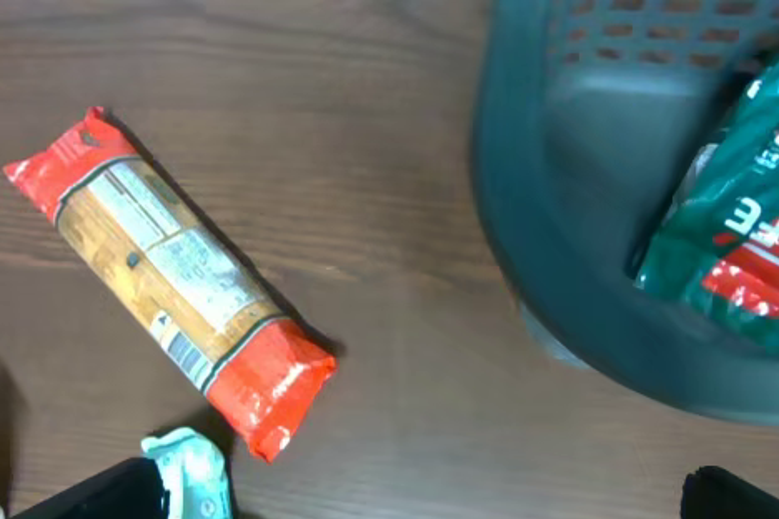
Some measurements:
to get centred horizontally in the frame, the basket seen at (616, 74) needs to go left.
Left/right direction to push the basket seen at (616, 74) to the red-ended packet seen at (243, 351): left.
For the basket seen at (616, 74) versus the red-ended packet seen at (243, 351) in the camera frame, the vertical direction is up.
